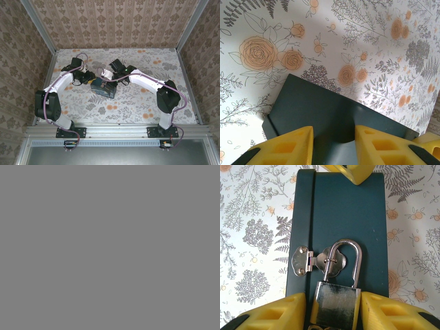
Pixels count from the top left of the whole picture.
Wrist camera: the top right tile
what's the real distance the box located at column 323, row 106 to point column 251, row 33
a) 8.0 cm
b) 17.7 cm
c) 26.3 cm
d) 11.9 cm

d) 11.9 cm

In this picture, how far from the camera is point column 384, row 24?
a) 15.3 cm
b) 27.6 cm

b) 27.6 cm

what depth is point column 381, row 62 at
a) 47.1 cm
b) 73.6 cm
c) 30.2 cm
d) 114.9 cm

c) 30.2 cm

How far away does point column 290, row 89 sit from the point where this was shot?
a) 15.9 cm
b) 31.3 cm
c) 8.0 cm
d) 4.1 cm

a) 15.9 cm

